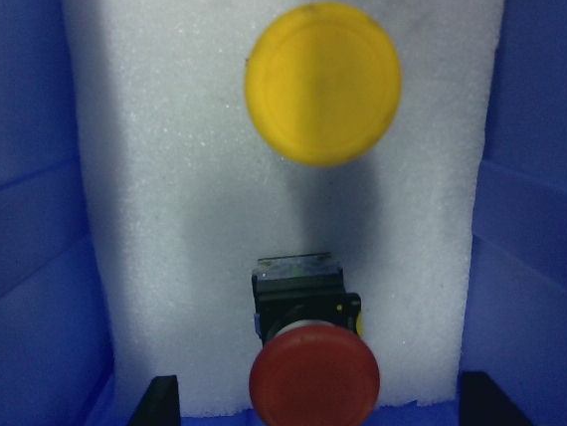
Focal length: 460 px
Compute the depth of the white foam at (159,230) in camera coordinates.
1: 0.195 m 2: 0.117 m
Answer: 1
Does the surface at (391,309) appear closer to the camera than the red button at (314,381) in this picture?
1: Yes 2: No
Answer: 2
So how far away from us is the yellow button at (322,83) in this picture?
1: 0.110 m 2: 0.034 m 3: 0.061 m
Answer: 1
From the camera, how far is the surface at (490,211)?
1: 0.121 m 2: 0.188 m 3: 0.077 m
Answer: 2
What's the distance from my viewpoint to the surface at (75,322)?
1: 0.187 m 2: 0.101 m
Answer: 1
